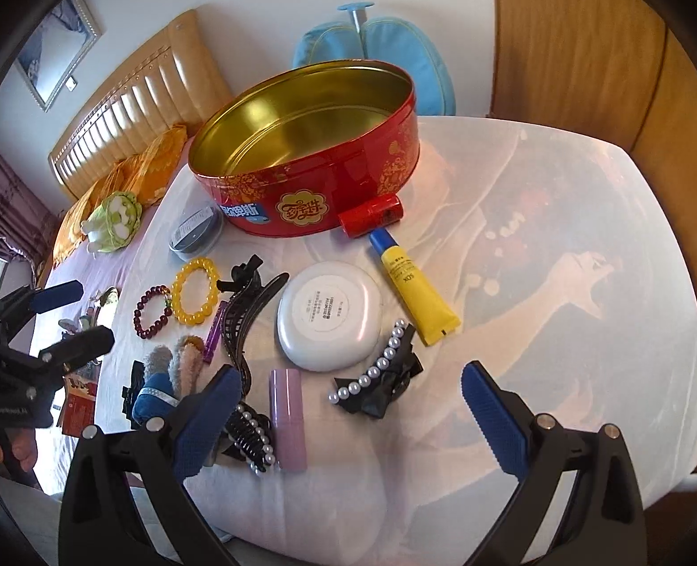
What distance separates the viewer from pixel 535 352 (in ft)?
0.536

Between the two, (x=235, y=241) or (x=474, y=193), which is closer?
(x=474, y=193)

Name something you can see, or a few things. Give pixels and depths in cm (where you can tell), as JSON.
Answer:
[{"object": "dark red bead bracelet", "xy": [152, 312]}, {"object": "yellow bead bracelet", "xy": [195, 291]}, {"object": "open red tin", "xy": [314, 188], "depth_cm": 20.6}, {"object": "yellow tube", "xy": [414, 294], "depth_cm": 19.3}, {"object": "pink tube", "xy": [286, 419], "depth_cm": 16.1}, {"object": "red lipstick", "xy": [370, 220], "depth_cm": 22.4}]

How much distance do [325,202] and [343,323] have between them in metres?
0.105

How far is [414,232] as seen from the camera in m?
0.233

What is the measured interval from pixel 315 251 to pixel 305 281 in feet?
0.179

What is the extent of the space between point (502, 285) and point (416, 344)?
0.281ft

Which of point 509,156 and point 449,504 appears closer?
point 449,504

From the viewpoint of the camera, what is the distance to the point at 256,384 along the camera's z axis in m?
0.200

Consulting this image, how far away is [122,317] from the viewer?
275mm

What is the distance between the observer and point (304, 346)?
0.180m

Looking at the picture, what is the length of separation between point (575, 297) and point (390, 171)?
20.0cm

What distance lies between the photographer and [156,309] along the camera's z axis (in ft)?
0.863

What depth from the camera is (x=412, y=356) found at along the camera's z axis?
0.163 meters

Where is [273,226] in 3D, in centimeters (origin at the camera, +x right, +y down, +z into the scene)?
(-7.1, -5.3, 24.6)

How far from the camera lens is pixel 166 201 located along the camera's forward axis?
1.203 feet

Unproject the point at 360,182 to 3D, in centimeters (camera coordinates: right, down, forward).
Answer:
(1.0, -8.4, 21.8)

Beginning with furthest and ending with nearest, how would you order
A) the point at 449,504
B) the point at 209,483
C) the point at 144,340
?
the point at 144,340
the point at 209,483
the point at 449,504
